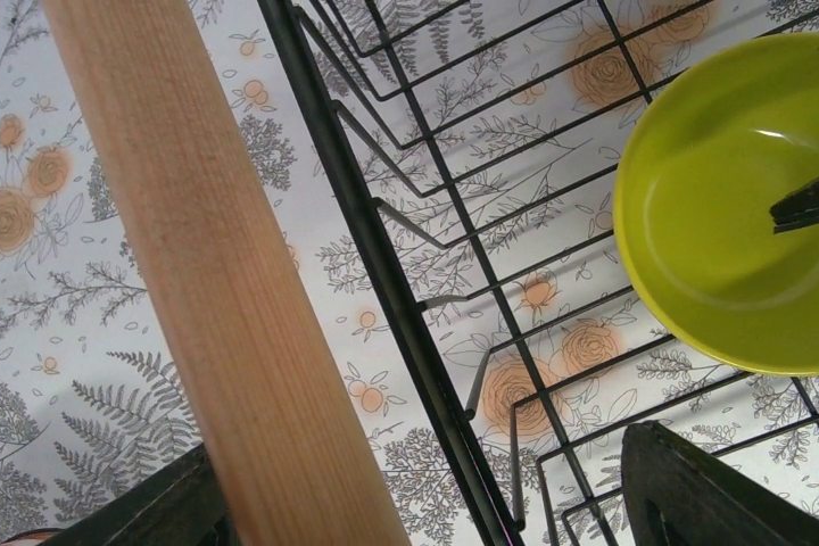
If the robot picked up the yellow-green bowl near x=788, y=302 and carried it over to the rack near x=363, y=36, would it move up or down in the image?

up

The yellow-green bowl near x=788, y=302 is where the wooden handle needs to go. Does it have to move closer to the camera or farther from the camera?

farther

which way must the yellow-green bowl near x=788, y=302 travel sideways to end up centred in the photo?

left

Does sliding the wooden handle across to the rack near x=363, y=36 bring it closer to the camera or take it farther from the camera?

farther

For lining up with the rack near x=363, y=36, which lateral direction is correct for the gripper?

left

